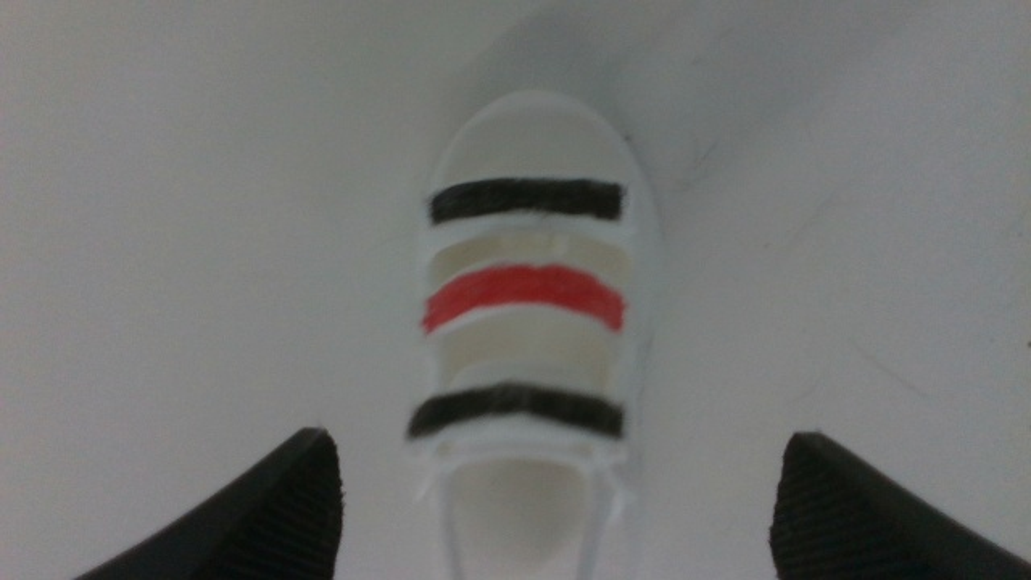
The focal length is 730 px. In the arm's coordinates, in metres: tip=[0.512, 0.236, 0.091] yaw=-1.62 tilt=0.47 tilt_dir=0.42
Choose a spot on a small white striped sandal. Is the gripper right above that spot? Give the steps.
Small white striped sandal: at (538, 236)
Going straight down, the gripper lands at: (577, 457)
Offset right in the picture ≈ -0.010 m
Offset up in the picture ≈ 0.045 m
Picture right, in the arm's axes = (cos(yaw), sin(yaw)) = (cos(-1.62), sin(-1.62)) = (-0.049, -0.999)
Picture up, in the arm's axes = (-sin(yaw), cos(yaw)) = (0.999, -0.049)
Move = offset right × picture right + offset up × picture up = -0.010 × (-0.049, -0.999) + 0.045 × (0.999, -0.049) = (0.045, 0.008) m
Goal = tip + move = (0.512, 0.236) + (0.045, 0.008) = (0.557, 0.244) m
Length of the move = √(0.045² + 0.008²) = 0.046 m
Lined up (within 0.02 m)? 0.046 ≥ 0.02, so no
